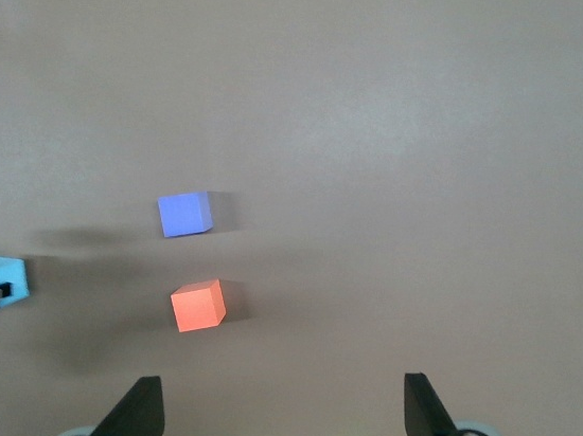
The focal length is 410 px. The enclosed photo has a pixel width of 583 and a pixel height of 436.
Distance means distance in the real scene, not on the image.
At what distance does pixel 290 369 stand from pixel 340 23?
57.1cm

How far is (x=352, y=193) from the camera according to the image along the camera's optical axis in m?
0.662

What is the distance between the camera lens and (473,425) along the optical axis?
0.684 meters

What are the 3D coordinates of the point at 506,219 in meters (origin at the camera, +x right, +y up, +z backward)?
(0.351, -0.002, -0.652)

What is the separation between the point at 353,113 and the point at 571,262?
17.27 inches

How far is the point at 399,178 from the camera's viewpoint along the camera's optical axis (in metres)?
0.655

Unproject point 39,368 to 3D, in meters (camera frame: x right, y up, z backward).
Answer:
(-0.440, -0.264, -0.724)

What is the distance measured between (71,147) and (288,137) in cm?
35.2

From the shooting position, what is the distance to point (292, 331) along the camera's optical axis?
2.271 feet

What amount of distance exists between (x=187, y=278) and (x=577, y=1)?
0.752m

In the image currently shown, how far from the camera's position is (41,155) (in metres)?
0.684

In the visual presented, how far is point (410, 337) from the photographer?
68.2 centimetres

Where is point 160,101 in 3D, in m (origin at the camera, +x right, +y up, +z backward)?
(-0.206, 0.185, -0.663)

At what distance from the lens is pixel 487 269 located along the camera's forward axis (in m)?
0.662

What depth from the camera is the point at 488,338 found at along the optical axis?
67.4 centimetres

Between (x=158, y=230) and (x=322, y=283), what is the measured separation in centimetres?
28.5

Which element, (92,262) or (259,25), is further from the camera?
(92,262)

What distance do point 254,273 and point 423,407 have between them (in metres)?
0.575

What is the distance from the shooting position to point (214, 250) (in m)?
0.684
